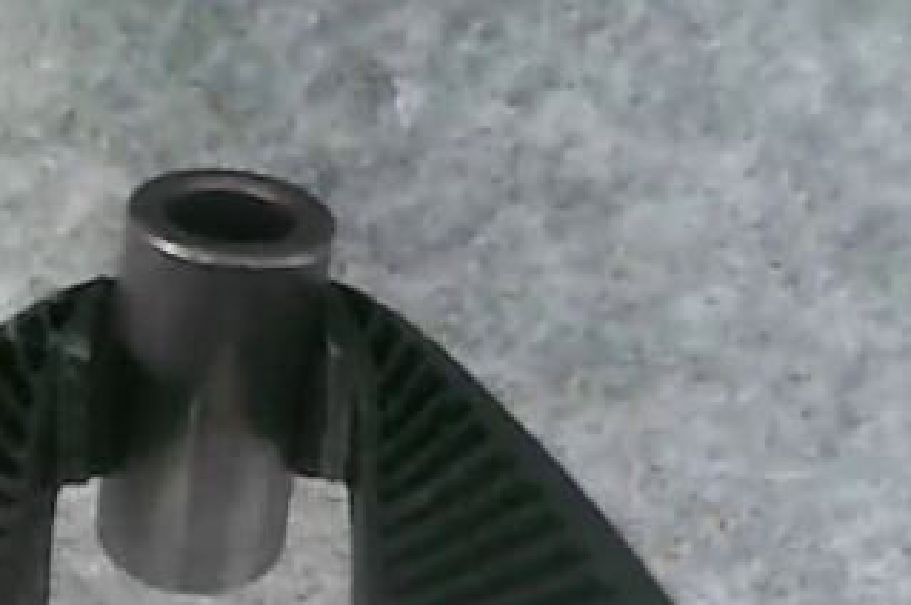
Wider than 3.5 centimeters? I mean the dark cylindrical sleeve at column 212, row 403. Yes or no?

No

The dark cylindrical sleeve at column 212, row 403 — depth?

~0.11 meters

